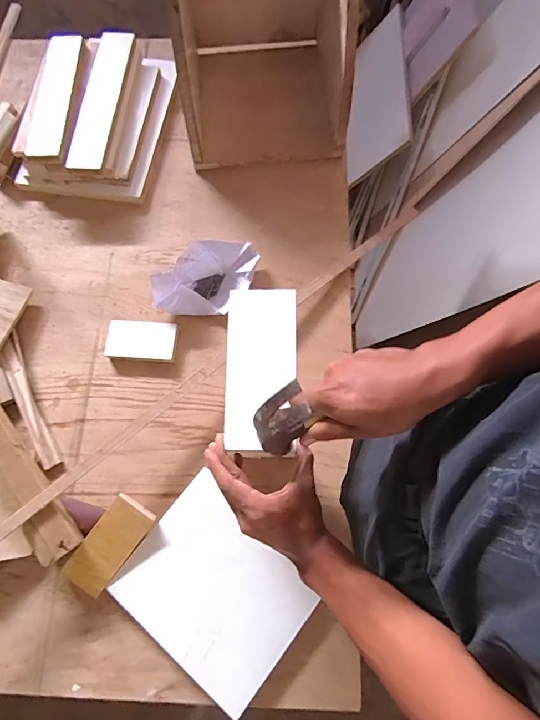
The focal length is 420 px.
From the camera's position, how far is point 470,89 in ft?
4.399

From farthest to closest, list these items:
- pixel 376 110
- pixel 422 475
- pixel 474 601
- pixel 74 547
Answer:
pixel 376 110 → pixel 74 547 → pixel 422 475 → pixel 474 601

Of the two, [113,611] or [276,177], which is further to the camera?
[276,177]

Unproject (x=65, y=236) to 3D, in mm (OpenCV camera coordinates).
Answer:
(-379, -229, 769)

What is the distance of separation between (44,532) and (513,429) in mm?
572

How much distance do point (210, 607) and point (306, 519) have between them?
0.237m

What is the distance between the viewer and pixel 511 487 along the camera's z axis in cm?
29.8

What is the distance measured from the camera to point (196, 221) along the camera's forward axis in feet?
2.507

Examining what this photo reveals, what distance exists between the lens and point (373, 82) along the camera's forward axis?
1.327 meters

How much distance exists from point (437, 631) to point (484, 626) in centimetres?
7.2

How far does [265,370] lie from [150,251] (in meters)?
0.378

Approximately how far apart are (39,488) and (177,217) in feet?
1.657

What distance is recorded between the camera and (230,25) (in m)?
0.816

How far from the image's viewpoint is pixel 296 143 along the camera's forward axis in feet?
2.627

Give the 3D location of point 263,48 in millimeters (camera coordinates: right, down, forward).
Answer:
(-14, -640, 855)

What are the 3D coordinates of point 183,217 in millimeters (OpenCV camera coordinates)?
(-160, -264, 770)

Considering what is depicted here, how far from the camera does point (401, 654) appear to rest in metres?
0.371

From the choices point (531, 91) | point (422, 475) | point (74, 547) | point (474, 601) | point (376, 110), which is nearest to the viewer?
point (474, 601)

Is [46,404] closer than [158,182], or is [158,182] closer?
[46,404]

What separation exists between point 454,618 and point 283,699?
0.993 feet

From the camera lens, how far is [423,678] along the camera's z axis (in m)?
0.354

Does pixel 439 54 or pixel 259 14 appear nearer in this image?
pixel 259 14

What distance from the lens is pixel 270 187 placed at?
0.765m
